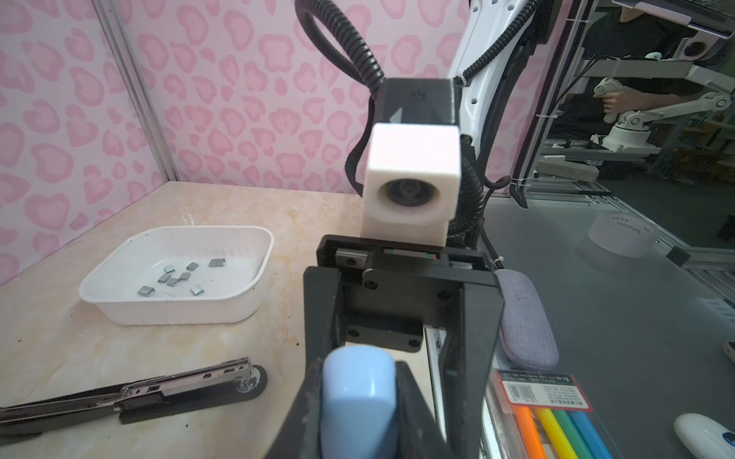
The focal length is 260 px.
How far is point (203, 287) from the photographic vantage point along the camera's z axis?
43.2 centimetres

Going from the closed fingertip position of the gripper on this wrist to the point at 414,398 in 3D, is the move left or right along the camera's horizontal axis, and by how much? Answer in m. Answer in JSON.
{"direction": "right", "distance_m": 0.017}

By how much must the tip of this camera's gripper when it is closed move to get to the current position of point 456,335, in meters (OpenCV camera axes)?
(0.050, -0.001, 0.033)

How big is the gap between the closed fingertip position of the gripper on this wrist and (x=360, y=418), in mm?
21

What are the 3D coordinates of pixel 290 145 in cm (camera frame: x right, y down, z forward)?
(-19.2, -22.2, 73.6)

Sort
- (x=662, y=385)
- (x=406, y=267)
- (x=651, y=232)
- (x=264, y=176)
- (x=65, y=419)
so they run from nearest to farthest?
(x=406, y=267) → (x=65, y=419) → (x=662, y=385) → (x=651, y=232) → (x=264, y=176)

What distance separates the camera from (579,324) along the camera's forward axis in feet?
1.284

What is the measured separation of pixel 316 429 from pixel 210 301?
33.3 centimetres

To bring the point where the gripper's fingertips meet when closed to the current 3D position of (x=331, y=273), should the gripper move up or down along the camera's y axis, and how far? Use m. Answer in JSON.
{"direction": "up", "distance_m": 0.029}

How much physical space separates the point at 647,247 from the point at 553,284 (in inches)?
9.65

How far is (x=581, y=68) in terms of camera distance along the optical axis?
546 millimetres

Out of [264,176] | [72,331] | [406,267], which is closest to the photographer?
[406,267]

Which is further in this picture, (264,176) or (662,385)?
(264,176)

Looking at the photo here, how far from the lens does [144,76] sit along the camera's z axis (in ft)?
2.192

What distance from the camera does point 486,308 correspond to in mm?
122

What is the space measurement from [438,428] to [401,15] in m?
0.699

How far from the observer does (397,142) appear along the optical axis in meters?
0.086

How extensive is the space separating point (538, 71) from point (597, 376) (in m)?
0.576

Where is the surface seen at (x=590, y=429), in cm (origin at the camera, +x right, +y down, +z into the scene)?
(24.6, 19.8, 27.0)

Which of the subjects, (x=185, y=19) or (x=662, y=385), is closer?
(x=662, y=385)

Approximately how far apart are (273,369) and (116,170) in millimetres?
659

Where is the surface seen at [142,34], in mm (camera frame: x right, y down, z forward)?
(-516, -439, 618)

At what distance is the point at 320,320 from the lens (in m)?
0.124

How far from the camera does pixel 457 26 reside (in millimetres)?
563

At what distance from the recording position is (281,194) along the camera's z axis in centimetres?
70.9

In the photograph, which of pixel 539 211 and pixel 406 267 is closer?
pixel 406 267

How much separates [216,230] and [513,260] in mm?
566
